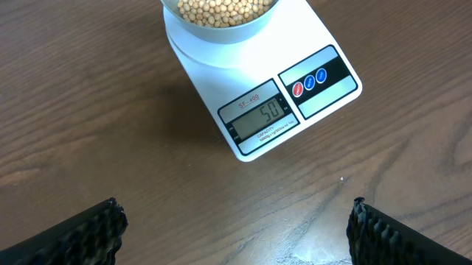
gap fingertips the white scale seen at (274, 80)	0.18 m
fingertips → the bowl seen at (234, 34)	0.16 m
